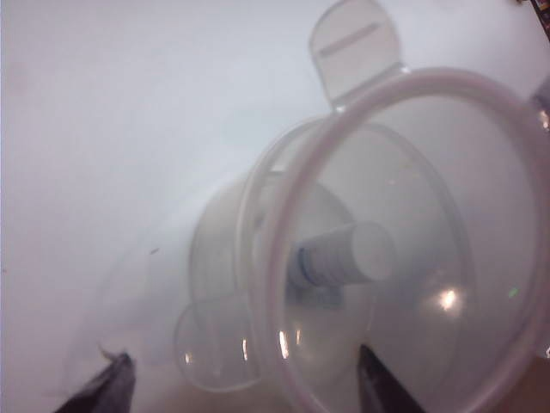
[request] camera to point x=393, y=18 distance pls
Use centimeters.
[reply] about 38.3 centimeters
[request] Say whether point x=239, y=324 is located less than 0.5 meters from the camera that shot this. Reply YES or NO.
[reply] YES
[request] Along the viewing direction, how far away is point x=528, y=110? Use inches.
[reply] about 20.4 inches
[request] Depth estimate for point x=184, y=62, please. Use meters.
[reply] about 0.242 meters
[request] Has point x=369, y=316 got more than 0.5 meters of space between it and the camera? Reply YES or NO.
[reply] NO
